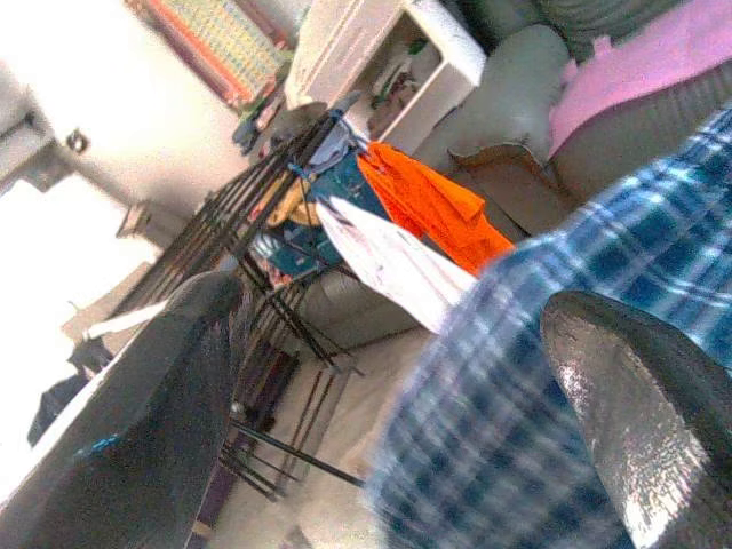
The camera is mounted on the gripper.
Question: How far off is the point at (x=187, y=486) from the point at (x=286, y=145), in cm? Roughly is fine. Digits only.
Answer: 101

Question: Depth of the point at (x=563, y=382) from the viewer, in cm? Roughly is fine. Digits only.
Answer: 10

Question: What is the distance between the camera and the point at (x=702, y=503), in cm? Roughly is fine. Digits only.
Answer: 6

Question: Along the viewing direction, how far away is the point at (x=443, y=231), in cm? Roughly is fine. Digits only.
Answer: 86

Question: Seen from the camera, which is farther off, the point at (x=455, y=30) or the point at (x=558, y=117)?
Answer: point at (x=455, y=30)

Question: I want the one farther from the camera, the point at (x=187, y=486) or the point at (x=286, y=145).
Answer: point at (x=286, y=145)

